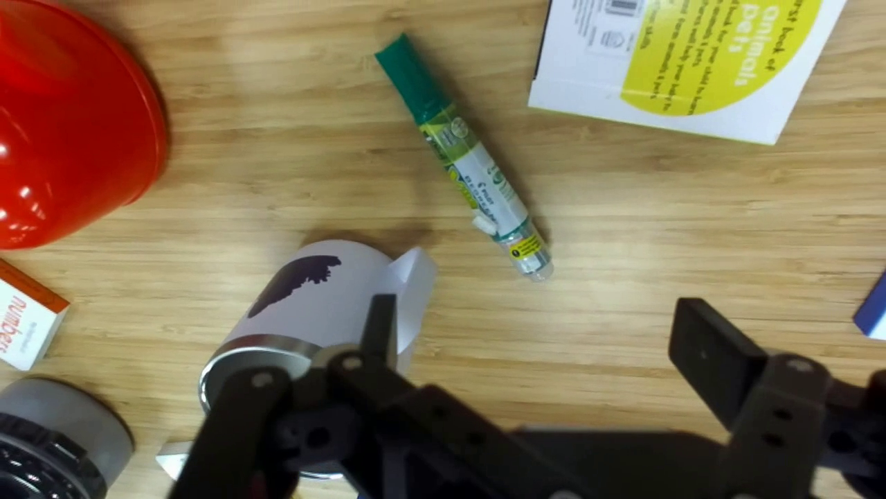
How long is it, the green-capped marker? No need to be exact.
14 centimeters
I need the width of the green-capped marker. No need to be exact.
2 centimeters
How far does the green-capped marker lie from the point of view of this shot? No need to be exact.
23 centimeters
